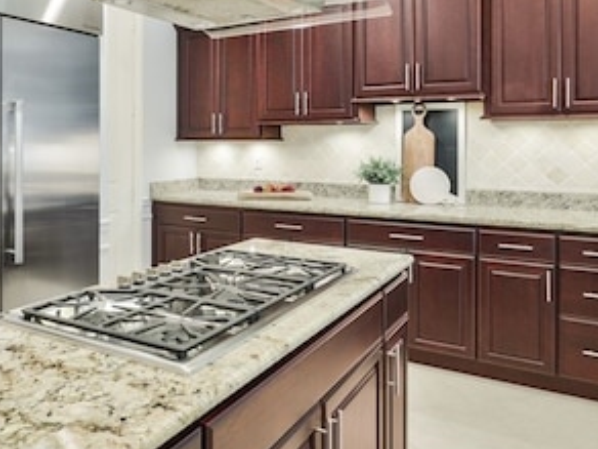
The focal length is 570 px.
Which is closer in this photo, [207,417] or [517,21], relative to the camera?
[207,417]

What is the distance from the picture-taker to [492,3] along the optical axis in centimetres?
361

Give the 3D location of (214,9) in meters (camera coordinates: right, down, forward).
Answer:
(-0.27, -0.69, 1.74)

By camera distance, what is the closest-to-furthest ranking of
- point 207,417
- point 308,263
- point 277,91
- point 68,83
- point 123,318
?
point 207,417 < point 123,318 < point 308,263 < point 68,83 < point 277,91

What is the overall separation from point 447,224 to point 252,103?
172 cm

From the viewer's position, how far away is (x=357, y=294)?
5.74ft

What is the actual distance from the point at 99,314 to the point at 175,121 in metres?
3.45

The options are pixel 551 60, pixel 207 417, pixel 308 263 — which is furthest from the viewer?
pixel 551 60

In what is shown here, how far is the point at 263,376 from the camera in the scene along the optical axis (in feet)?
4.19

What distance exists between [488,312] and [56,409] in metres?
2.96

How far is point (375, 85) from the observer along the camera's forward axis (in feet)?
12.7

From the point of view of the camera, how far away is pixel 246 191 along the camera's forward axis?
4.43 m

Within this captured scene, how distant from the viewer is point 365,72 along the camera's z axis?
3902 millimetres

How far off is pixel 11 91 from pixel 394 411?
6.95ft

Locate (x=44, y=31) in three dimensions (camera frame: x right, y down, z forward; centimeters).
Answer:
(-127, -95, 262)

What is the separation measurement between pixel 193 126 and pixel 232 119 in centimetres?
38

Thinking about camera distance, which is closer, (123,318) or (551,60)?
(123,318)

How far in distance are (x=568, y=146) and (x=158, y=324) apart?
128 inches

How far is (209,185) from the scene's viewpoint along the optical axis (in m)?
4.95

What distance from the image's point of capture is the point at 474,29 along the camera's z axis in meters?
3.56

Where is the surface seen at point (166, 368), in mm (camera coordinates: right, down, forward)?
(-264, 275, 1139)

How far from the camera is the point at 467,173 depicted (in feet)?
13.3

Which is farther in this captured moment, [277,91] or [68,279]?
[277,91]
